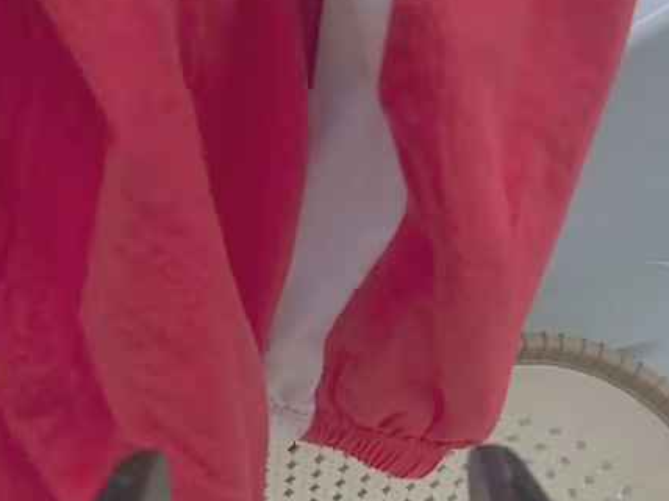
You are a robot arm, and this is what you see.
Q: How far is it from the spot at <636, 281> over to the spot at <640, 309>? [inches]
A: About 1.7 inches.
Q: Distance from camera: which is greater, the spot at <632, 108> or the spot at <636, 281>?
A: The spot at <636, 281>.
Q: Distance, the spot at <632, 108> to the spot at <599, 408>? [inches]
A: About 4.0 inches.
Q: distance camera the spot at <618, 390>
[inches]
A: About 9.6 inches.
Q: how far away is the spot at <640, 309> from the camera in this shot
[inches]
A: About 14.1 inches.
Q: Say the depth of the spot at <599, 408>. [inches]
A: About 9.9 inches.
